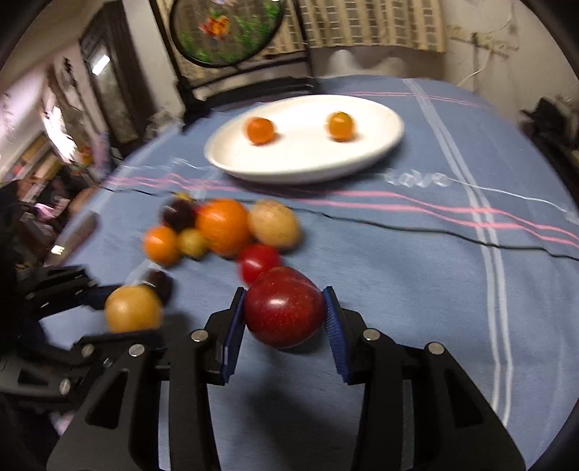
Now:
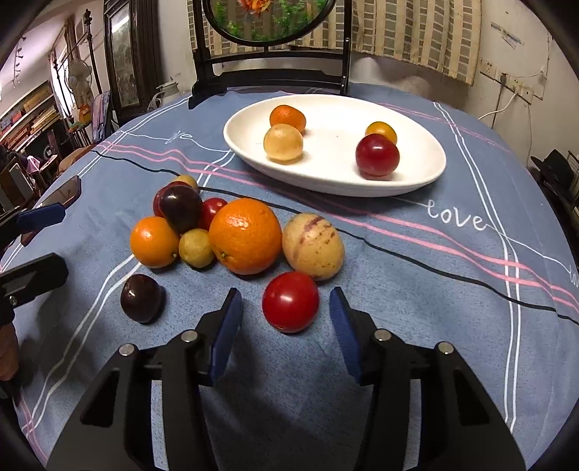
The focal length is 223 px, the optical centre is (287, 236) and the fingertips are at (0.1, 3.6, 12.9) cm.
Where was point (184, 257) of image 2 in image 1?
[185, 252]
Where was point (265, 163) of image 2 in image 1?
[241, 170]
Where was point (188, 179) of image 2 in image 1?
[184, 195]
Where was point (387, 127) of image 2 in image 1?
[342, 114]
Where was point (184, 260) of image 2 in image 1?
[185, 254]
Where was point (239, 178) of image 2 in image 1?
[225, 186]
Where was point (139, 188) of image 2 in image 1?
[147, 210]
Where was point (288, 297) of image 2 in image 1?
[252, 262]
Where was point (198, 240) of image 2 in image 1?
[194, 237]
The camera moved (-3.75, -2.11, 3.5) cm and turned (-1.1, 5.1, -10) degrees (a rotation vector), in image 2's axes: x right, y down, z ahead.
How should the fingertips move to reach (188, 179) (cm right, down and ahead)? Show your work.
Match in image 1: (184, 195)
Lens distortion: too large to triangulate
Depth ~ 18.7 cm
Right of the camera ~ -9.1 cm
Down from the camera ~ -5.2 cm
Offset = (right, down, depth) - fingertips = (-9.1, -5.2, 18.7) - (0.1, 3.6, 12.9) = (-9.2, -8.8, 5.8) cm
Would the fingertips close on that exact spot? no
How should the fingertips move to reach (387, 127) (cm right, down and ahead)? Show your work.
Match in image 1: (342, 114)
Lens distortion: too large to triangulate
Depth ~ 20.5 cm
Right of the camera ~ 11.0 cm
Down from the camera ~ -12.0 cm
Offset = (right, down, depth) - fingertips = (11.0, -12.0, 20.5) - (0.1, 3.6, 12.9) = (10.9, -15.6, 7.6) cm
Would the fingertips close on that exact spot? no
